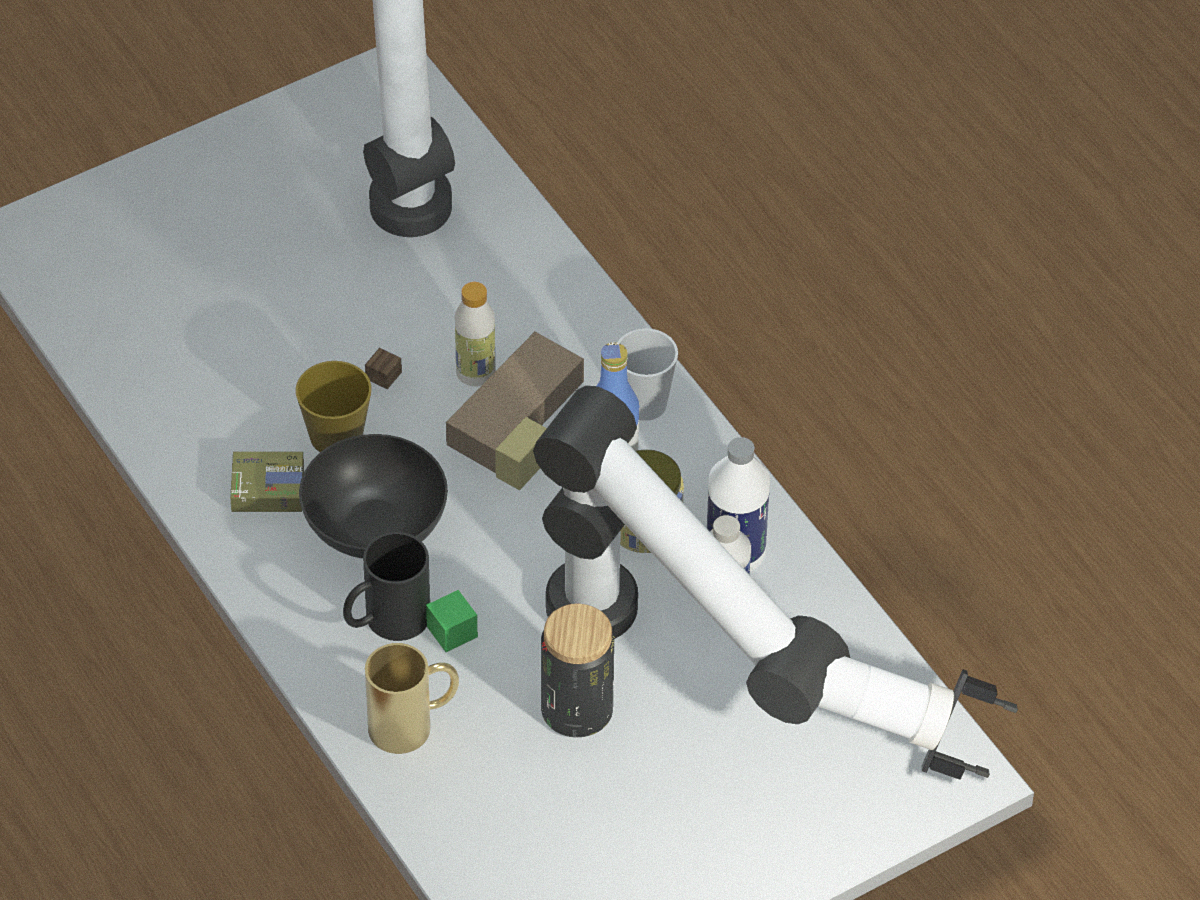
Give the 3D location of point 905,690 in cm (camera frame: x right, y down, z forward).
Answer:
(33.1, 26.1, 481.6)

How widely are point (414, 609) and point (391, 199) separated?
620 millimetres

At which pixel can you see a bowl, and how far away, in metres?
[372,491], 5.207 metres

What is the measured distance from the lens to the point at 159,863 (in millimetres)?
5757

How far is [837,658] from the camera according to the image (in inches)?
189.59

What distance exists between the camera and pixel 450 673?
4945 mm

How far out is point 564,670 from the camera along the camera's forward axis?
4.892 m

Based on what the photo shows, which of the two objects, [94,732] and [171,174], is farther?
[94,732]

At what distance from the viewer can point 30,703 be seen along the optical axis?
19.414 feet

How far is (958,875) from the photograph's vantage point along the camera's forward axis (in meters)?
5.756

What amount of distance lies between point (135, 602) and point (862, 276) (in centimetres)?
117.4

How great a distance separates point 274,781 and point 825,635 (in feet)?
4.101

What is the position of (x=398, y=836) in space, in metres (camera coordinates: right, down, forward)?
(-0.223, 0.427, 4.905)

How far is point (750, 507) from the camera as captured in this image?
5.050 m

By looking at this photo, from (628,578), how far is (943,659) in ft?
3.258

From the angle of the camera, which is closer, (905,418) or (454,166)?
(454,166)

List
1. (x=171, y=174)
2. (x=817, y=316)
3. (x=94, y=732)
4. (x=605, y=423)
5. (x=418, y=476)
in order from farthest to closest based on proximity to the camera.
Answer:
(x=817, y=316) → (x=94, y=732) → (x=171, y=174) → (x=418, y=476) → (x=605, y=423)

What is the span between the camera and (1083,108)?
6.629 metres

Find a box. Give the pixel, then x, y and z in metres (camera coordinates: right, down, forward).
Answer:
[266, 481], at (-0.390, 0.037, 5.188)
